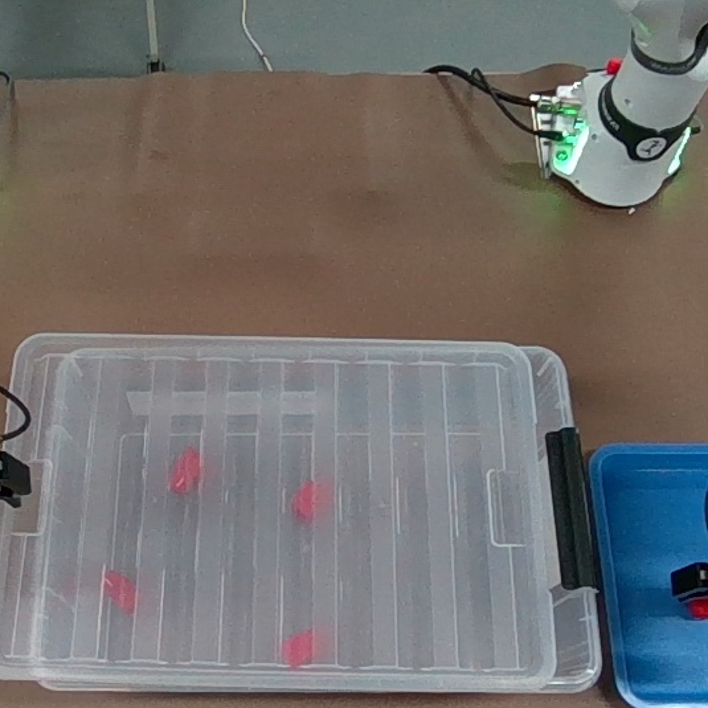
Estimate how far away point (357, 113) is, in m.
1.343
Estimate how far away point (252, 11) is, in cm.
254.4
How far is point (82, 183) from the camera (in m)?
1.319
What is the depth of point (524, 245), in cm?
126.9
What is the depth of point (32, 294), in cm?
125.5
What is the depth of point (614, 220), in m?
1.280
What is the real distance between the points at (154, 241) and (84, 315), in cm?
15.5
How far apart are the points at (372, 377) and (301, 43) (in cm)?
187.9
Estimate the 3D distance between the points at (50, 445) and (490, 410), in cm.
49.0
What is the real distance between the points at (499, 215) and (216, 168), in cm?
42.8
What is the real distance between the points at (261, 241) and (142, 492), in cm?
50.2
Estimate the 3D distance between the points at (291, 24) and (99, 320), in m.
1.715
